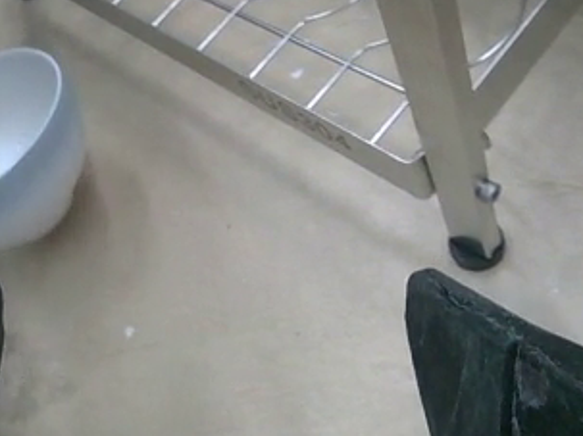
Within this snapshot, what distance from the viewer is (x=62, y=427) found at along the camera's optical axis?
14.49 inches

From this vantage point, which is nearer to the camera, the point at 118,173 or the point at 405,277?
the point at 405,277

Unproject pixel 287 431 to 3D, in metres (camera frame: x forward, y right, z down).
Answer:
(0.331, -0.002, 0.092)

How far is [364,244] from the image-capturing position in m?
0.358

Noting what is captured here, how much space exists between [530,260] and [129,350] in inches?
7.58

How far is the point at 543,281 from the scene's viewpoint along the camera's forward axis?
1.063ft

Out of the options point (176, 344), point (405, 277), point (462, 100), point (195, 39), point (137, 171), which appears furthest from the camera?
point (195, 39)

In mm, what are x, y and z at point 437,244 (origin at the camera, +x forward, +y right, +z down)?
(347, 64, 12)

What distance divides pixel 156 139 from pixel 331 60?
0.355 ft

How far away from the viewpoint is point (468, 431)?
12.1cm

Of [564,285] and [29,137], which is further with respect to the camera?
[29,137]

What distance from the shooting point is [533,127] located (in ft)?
1.167

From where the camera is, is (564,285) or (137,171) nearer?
(564,285)

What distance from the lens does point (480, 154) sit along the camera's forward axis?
263 mm

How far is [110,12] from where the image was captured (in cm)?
41.6

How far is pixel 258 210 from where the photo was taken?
15.20 inches

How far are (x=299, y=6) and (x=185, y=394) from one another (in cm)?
22.8

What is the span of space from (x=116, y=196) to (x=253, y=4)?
0.142 metres

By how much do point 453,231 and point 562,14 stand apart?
0.312ft

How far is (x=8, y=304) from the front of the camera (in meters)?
0.414

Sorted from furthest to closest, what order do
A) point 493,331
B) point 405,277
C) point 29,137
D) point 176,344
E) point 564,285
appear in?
point 29,137
point 176,344
point 405,277
point 564,285
point 493,331

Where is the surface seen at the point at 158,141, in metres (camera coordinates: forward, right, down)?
(0.430, -0.077, -0.044)

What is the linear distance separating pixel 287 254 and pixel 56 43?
0.811 ft
